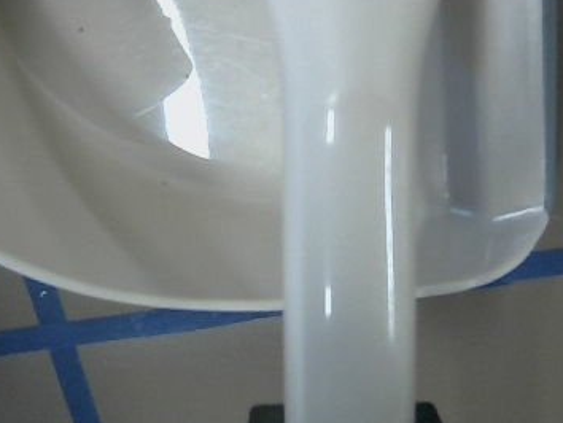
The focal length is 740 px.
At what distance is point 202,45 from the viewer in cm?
21.1

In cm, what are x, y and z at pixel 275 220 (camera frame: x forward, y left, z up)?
(21.5, 0.2, -0.3)

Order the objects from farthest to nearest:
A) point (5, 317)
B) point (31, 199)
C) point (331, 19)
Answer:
point (5, 317) → point (31, 199) → point (331, 19)

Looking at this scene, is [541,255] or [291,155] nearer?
[291,155]

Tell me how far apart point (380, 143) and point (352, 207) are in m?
0.012

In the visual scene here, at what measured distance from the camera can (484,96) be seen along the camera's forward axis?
0.215 m

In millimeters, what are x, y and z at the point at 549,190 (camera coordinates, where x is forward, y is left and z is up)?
(226, -83, 7)

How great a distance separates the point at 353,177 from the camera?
0.397 ft

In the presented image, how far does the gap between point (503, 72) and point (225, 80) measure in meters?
0.081

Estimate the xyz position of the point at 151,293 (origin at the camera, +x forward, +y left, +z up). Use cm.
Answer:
(20.7, 3.6, -2.3)

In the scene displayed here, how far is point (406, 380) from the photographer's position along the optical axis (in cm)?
13.0

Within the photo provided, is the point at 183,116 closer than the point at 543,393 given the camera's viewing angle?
Yes

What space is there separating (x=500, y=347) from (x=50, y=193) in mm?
154

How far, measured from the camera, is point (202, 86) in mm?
216

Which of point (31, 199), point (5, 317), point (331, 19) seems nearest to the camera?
point (331, 19)

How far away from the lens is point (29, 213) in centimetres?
20.2

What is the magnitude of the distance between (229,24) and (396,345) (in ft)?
0.382

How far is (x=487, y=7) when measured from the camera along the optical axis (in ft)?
0.669

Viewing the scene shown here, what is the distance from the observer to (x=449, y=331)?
0.249 meters

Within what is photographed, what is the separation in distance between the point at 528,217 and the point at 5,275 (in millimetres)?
172

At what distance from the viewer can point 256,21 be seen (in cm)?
20.7

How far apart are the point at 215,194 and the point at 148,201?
0.066ft

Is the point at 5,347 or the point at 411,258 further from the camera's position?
the point at 5,347
